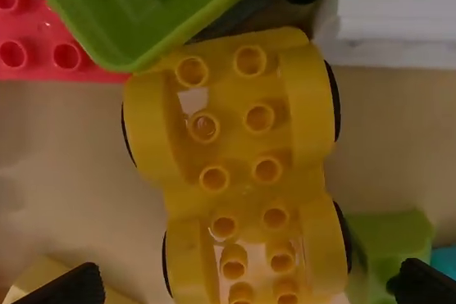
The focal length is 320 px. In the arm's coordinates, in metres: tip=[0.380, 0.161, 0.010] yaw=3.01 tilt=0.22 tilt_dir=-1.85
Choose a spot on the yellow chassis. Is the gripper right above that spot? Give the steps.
Yellow chassis: pixel (247, 180)
Going straight down, the gripper lands at: (249, 261)
Gap right in the image ≈ -0.001 m
Gap up in the image ≈ 0.027 m
Image right, in the arm's axes = (cos(yaw), sin(yaw)) = (cos(3.01), sin(3.01)) = (-0.991, 0.131)
Image up, in the arm's axes = (-sin(yaw), cos(yaw)) = (-0.131, -0.991)
Move = gap right · image right + gap up · image up = -0.001 · (-0.991, 0.131) + 0.027 · (-0.131, -0.991) = (-0.003, -0.027) m
Goal = tip + move = (0.380, 0.161) + (-0.003, -0.027) = (0.377, 0.134) m
Distance to move = √((-0.003)² + (-0.027)²) = 0.027 m
Lined up (within 0.02 m)? 0.027 ≥ 0.02, so no
